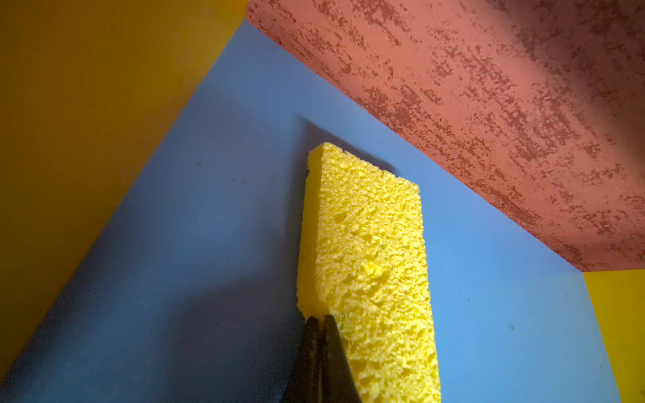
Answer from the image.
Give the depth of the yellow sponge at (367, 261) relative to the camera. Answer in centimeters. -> 10.8 centimeters
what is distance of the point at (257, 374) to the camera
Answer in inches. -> 3.5 inches
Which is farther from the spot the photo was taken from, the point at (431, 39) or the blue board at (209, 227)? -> The point at (431, 39)
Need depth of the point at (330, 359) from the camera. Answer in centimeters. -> 7.1 centimeters
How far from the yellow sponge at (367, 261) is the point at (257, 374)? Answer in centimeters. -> 6.2 centimeters
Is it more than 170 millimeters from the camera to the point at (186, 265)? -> Nope
